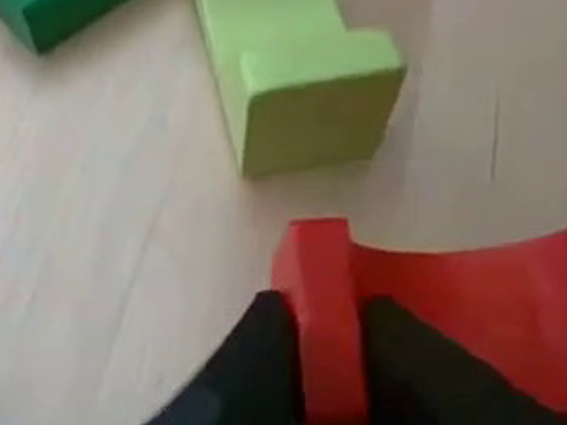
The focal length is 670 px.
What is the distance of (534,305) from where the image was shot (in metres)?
0.114

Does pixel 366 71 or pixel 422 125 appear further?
pixel 422 125

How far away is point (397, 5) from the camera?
0.538 feet

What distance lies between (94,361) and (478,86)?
10.3 cm

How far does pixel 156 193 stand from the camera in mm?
136

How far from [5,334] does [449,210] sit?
3.56 inches

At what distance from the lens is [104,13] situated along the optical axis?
6.03 inches

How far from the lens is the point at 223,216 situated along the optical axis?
13.5cm

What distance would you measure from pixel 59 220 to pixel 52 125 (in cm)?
2.3

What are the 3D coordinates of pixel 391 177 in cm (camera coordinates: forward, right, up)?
(14.3, 2.2, 0.7)

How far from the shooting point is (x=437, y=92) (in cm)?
15.4

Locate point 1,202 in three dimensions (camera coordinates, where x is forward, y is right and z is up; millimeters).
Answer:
(132, -57, 2)

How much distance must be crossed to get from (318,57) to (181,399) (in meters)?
0.073

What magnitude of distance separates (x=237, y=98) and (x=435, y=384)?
0.072 metres

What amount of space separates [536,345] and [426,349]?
3.7cm

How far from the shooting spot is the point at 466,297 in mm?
114

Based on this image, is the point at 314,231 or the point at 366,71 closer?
the point at 314,231

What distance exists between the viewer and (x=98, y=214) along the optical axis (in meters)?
0.133

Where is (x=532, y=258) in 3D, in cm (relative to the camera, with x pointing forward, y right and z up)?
(11.7, 4.2, -0.8)

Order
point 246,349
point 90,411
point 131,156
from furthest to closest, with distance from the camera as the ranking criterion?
point 131,156 → point 90,411 → point 246,349

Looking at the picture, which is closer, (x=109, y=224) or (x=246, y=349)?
(x=246, y=349)

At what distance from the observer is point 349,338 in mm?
94

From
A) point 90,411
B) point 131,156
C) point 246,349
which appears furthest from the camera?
point 131,156
